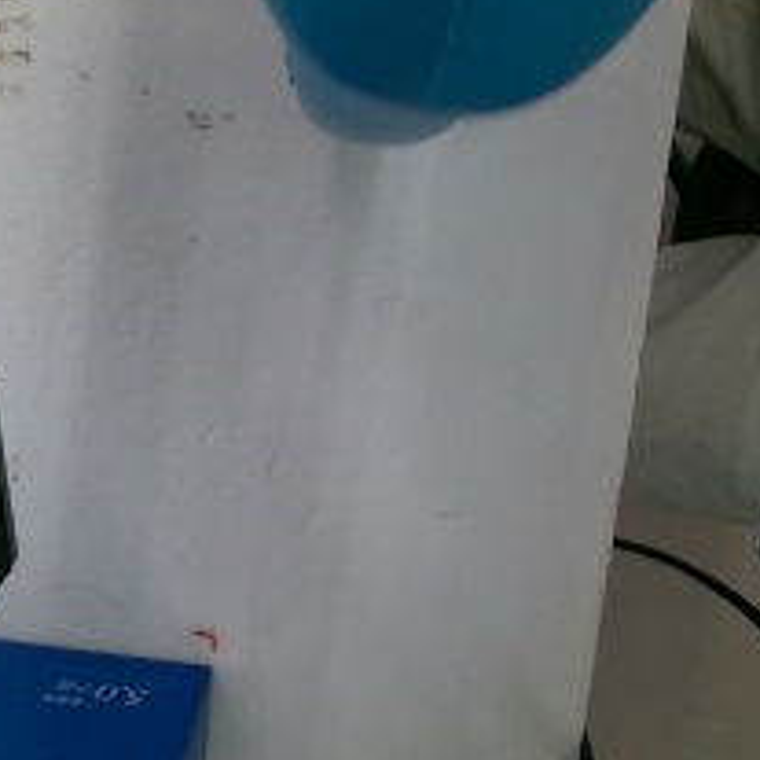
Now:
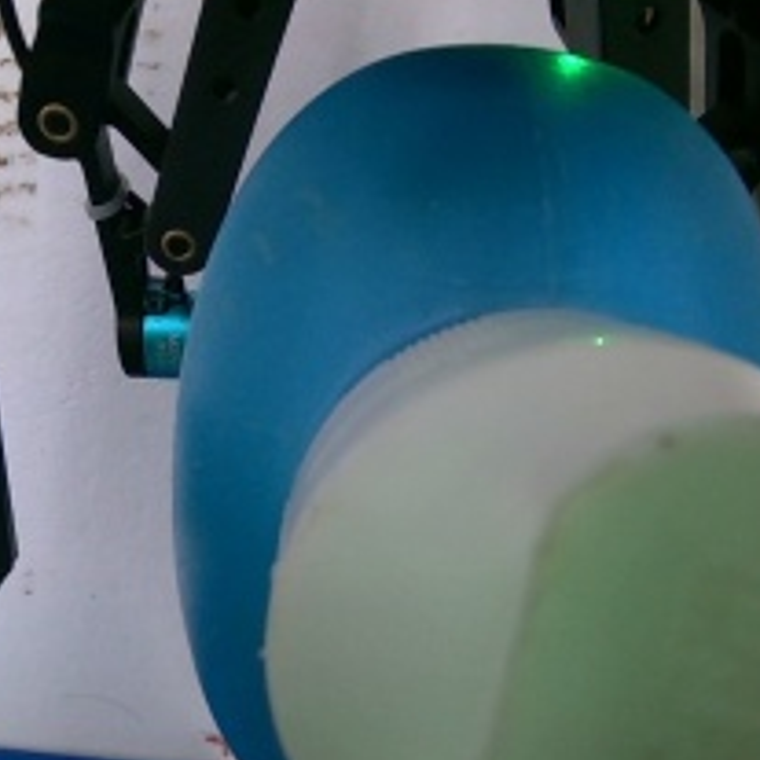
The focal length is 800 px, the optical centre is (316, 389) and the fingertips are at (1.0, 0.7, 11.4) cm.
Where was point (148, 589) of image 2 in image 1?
[138, 477]
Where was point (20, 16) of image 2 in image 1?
out of view
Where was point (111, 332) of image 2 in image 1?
[106, 207]
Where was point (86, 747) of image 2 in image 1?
[69, 638]
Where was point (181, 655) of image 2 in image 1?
[171, 547]
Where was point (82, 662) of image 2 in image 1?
[68, 551]
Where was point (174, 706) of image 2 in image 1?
[162, 599]
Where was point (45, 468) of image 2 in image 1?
[34, 349]
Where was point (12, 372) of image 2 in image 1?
[2, 248]
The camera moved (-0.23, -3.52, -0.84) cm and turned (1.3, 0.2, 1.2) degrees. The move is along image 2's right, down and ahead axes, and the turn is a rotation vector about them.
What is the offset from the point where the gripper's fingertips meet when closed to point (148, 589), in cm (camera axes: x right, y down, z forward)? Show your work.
In image 1: (138, 477)
Lens distortion: small
Without the rotation = (138, 477) rotated by (-1.3, -0.2, -1.2) degrees = (137, 499)
Disparity in y = 499 - 589 = -90 px
Pixels from centre = 499 - 389 = 110 px
Depth = (focal length · move down - pixels from centre · move ahead) / disparity = (800 · (-3.52) - 110 · (-0.84)) / (-90) = (-2816 - (-92.4)) / (-90) = -2723.6 / (-90) = 30.3 cm
Right of the camera = (x - centre x) · depth / focal length = (148 - 316) · 30.3 / 800 = -6.4 cm
Down from the camera = (y - centre y) · depth / focal length = (589 - 389) · 30.3 / 800 = 7.6 cm
From the fingertips = (right, down, depth) - fingertips = (-6.4, 7.6, 30.3) - (1.0, 0.7, 11.4) = (-7.4, 6.9, 18.9) cm
Is that point where the fingertips would close? no
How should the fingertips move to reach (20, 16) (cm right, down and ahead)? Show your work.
In image 1: out of view, so can't triangulate
Estimated depth ≈ 27.8 cm
Right of the camera ≈ -10.4 cm
Down from the camera ≈ -13.1 cm
From the fingertips = (right, down, depth) - fingertips = (-10.4, -13.1, 27.8) - (1.0, 0.7, 11.4) = (-11.4, -13.8, 16.4) cm
Is that point where the fingertips would close? no
